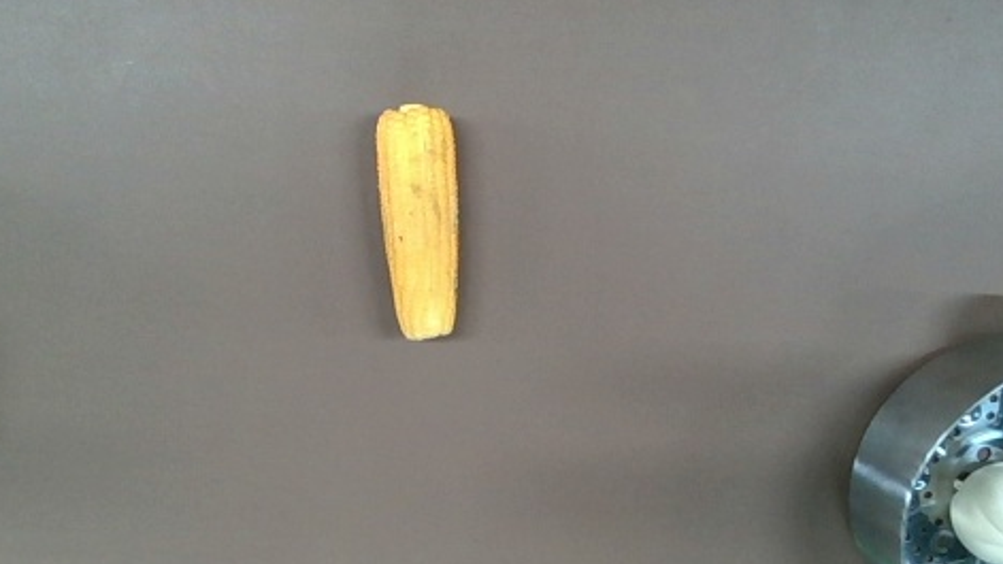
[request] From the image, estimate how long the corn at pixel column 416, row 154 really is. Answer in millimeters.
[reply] 150 mm
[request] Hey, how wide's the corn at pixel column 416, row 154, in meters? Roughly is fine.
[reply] 0.05 m
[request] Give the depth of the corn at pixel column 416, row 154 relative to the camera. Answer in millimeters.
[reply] 522 mm
